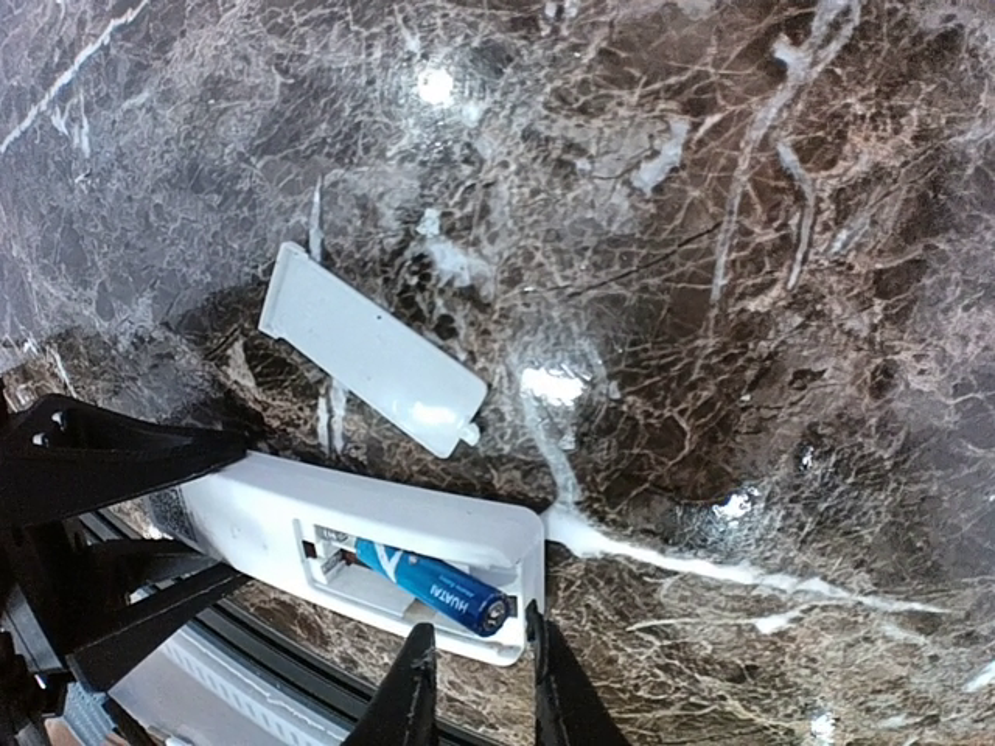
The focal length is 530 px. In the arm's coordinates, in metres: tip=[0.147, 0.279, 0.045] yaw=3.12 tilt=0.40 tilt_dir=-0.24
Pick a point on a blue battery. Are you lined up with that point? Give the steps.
Blue battery: pixel (460, 597)
Going straight down, the gripper lands at: (506, 605)
Offset right in the picture ≈ -0.009 m
Offset up in the picture ≈ 0.001 m
Picture right, in the arm's axes = (cos(yaw), sin(yaw)) = (cos(3.12), sin(3.12)) = (-1.000, 0.022)
Picture up, in the arm's axes = (-sin(yaw), cos(yaw)) = (-0.022, -1.000)
Move = offset right × picture right + offset up × picture up = -0.009 × (-1.000, 0.022) + 0.001 × (-0.022, -1.000) = (0.009, -0.001) m
Target = tip + move = (0.147, 0.279) + (0.009, -0.001) = (0.156, 0.278) m
Distance to move = √(0.009² + (-0.001)²) = 0.009 m
Lined up (within 0.02 m)? 0.009 < 0.02, so yes
